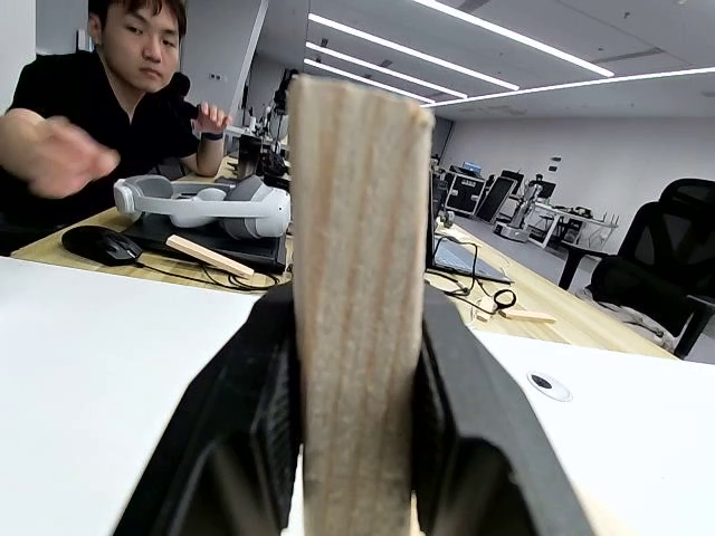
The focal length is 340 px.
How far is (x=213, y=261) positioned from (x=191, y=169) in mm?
744

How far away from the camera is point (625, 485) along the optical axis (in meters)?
0.33

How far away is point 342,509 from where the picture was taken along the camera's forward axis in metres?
0.07

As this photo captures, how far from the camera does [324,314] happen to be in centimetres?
6.2

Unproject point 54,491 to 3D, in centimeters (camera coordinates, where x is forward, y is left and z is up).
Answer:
(20.7, 18.7, -13.4)

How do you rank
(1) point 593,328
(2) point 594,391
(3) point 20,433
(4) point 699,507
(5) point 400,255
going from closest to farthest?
(5) point 400,255, (3) point 20,433, (4) point 699,507, (2) point 594,391, (1) point 593,328

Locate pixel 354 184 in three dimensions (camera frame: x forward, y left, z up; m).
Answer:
(0.060, 0.000, 0.016)

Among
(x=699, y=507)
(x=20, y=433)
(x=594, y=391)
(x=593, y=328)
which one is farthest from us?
(x=593, y=328)

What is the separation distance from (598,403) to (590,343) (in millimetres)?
281

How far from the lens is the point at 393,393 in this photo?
0.211 feet

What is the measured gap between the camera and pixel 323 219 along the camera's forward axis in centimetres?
6.1

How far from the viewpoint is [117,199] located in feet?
1.89

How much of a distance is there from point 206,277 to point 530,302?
0.74 meters

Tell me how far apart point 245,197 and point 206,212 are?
2.88 inches

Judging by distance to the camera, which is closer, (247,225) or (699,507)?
(699,507)

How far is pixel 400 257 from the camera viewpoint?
6.1cm

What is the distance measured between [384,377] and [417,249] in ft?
0.08

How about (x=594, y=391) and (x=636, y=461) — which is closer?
(x=636, y=461)

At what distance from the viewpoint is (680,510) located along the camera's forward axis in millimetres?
317

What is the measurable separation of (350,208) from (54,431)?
309 millimetres

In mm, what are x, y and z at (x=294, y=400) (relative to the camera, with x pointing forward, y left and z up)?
(65, 12, -24)

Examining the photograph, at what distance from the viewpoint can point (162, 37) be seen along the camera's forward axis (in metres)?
0.78

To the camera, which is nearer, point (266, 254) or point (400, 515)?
point (400, 515)
